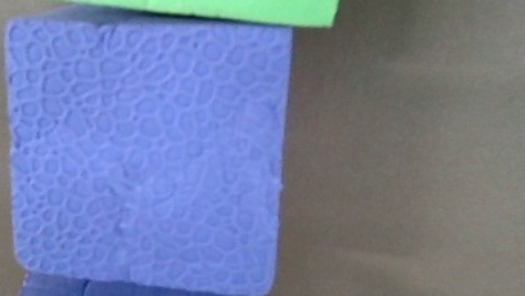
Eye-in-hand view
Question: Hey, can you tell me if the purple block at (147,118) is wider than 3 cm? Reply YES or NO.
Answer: YES

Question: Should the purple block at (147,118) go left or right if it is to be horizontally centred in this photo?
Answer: right

